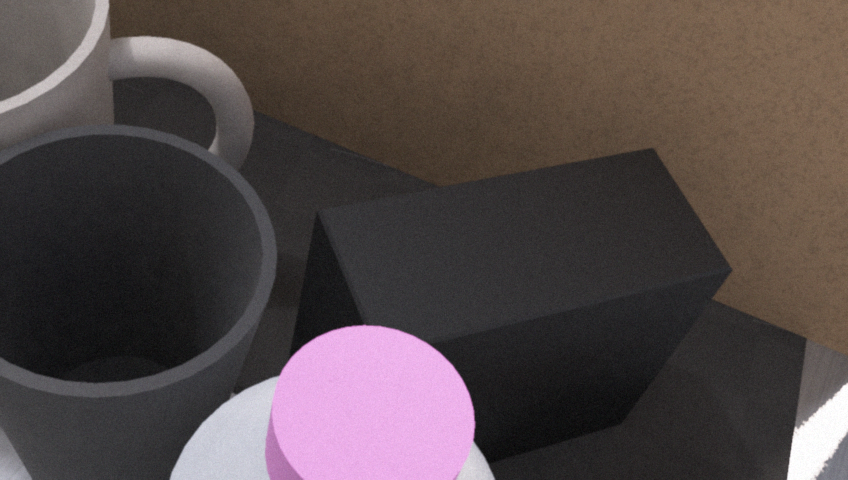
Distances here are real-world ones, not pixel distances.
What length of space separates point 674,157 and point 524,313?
0.105m

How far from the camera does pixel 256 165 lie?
13.72 inches

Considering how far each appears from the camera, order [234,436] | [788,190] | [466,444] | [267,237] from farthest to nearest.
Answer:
[788,190]
[267,237]
[234,436]
[466,444]

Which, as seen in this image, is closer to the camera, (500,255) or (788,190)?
(500,255)

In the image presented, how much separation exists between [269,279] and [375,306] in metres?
0.023

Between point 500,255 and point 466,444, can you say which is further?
point 500,255

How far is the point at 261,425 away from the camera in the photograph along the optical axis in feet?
0.567

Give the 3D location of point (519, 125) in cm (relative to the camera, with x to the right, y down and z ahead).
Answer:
(2.9, -3.5, 32.7)

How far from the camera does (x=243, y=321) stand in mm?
215

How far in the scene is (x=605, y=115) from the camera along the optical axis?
1.025 feet

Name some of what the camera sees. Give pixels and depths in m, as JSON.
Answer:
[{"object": "cup", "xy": [123, 297], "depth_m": 0.276}]

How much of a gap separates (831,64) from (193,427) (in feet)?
0.600

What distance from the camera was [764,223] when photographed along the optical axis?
0.321m

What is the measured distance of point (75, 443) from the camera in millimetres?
220

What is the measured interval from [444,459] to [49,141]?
0.128 meters

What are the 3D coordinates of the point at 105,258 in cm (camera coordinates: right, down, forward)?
(-7.9, 0.5, 26.5)

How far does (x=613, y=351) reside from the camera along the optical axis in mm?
266

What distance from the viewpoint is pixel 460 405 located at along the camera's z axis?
160mm
